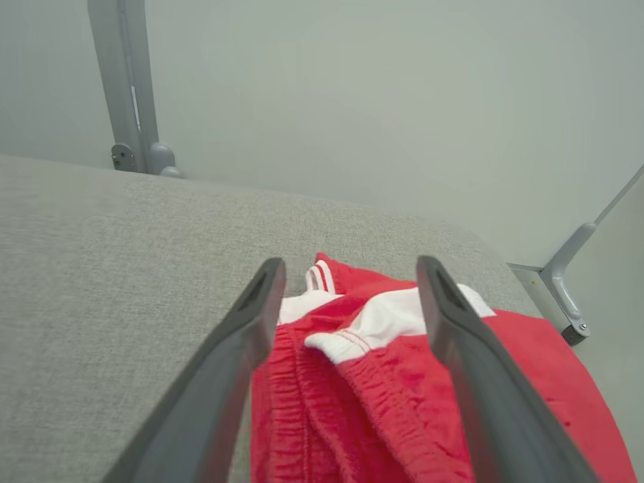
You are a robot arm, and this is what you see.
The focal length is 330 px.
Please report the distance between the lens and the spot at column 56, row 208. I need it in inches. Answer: 10.0 in
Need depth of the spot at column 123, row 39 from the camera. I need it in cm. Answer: 47.2 cm
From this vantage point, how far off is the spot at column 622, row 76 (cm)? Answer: 50.7 cm
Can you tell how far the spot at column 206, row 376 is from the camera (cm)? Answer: 7.0 cm
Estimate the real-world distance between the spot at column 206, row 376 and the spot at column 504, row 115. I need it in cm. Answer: 64.2 cm
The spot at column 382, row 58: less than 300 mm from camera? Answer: no
